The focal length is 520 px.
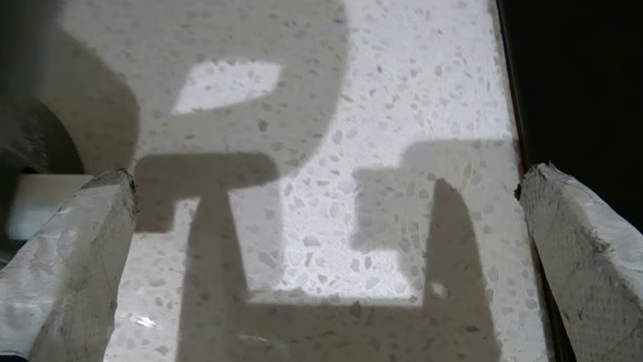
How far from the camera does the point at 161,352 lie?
15.7cm

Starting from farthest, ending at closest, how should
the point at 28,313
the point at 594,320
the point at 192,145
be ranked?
the point at 192,145 → the point at 594,320 → the point at 28,313

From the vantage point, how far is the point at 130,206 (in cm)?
11.9

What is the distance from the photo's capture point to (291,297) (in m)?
0.163

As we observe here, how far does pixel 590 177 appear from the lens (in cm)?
17.4

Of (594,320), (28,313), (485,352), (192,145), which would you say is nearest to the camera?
(28,313)

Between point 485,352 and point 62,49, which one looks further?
point 62,49

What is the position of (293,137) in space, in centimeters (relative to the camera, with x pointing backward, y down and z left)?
(-18.6, -1.5, 1.0)

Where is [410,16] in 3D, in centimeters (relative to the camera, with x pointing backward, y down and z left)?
(-20.6, -6.3, -3.4)

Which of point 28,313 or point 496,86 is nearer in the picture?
point 28,313

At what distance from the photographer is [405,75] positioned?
0.195 metres

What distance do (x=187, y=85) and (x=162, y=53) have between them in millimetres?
19

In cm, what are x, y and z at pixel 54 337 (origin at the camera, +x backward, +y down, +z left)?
(-7.9, 2.5, 4.3)

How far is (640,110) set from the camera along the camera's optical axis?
18.3 cm

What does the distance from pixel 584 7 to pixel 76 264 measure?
0.195m

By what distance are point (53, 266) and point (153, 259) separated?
0.082 metres

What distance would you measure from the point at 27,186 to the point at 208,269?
6.2cm

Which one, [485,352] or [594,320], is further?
[485,352]

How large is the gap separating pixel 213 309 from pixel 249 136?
0.206ft

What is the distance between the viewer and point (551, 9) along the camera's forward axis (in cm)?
20.0

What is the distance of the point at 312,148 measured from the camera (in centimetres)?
18.4

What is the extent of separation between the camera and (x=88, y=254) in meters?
0.093

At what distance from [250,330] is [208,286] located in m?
0.020
